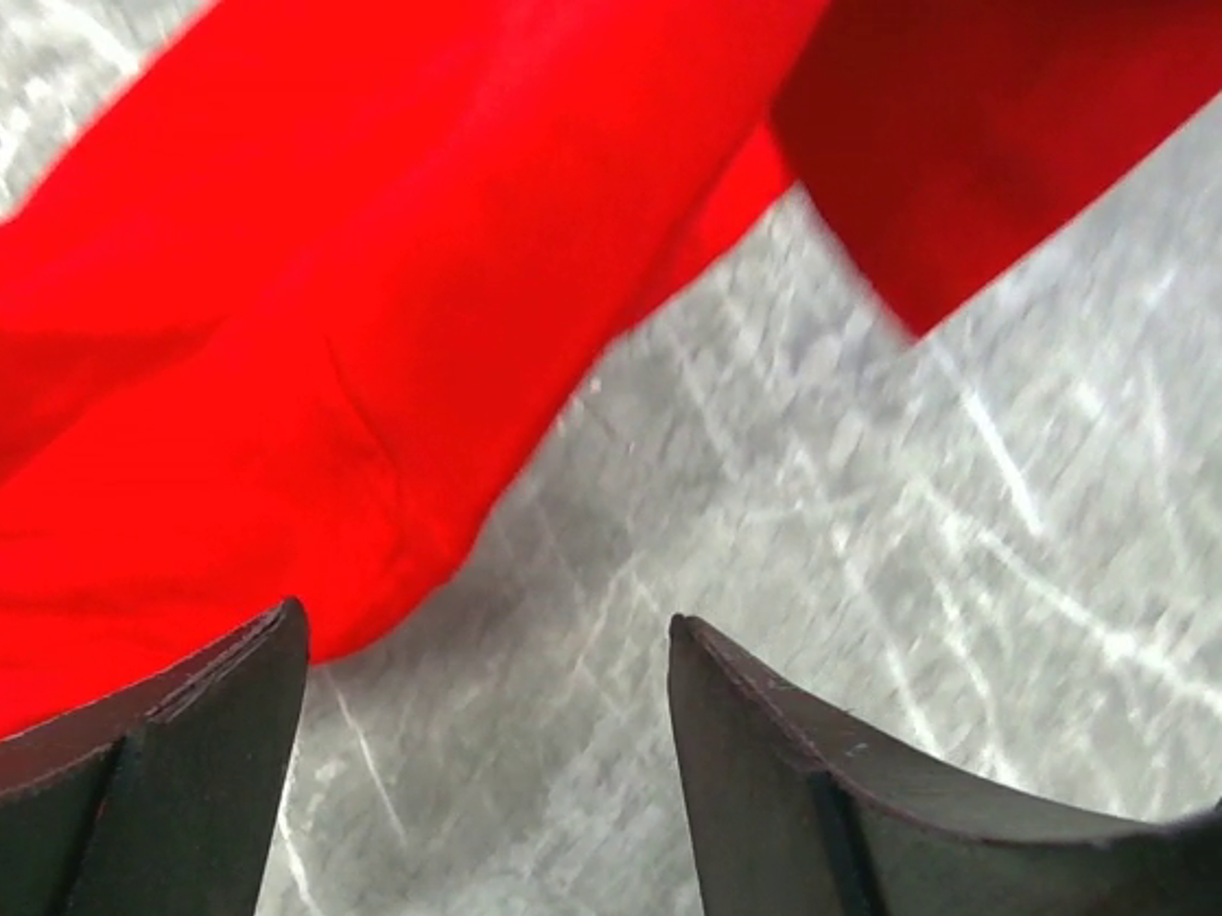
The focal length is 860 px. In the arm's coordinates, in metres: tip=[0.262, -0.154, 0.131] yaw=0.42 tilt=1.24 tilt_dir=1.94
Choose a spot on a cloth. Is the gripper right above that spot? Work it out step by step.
Cloth: pixel (68, 503)
Going straight down, the gripper lands at: (445, 724)
Gap right in the image ≈ -0.107 m
Gap up in the image ≈ 0.051 m
Image right, in the arm's axes = (cos(yaw), sin(yaw)) = (cos(0.42), sin(0.42)) = (0.913, 0.408)
Image up, in the arm's axes = (-sin(yaw), cos(yaw)) = (-0.408, 0.913)
Move = gap right × image right + gap up × image up = -0.107 × (0.913, 0.408) + 0.051 × (-0.408, 0.913) = (-0.118, 0.003) m
Goal = tip + move = (0.262, -0.154) + (-0.118, 0.003) = (0.144, -0.151) m
Length of the move = √((-0.118)² + 0.003²) = 0.118 m
Lined up (within 0.02 m)? 0.118 ≥ 0.02, so no
